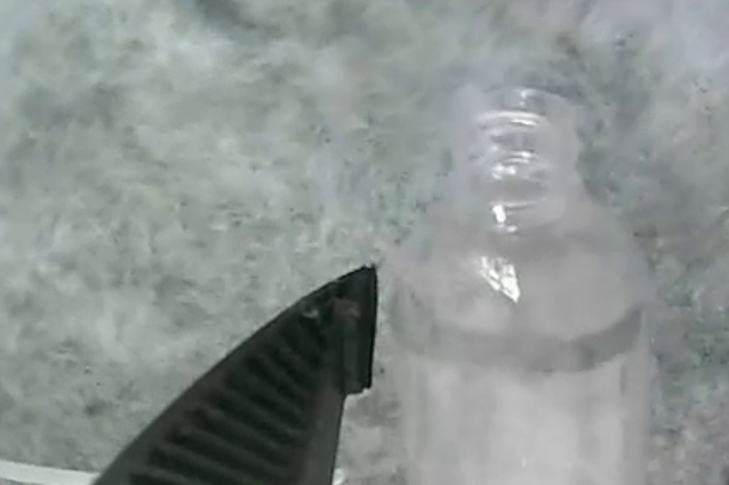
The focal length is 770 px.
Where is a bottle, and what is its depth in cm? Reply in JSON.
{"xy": [518, 288], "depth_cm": 13.5}
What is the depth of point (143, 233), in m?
0.14
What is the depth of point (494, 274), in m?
0.14
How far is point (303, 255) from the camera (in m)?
0.14
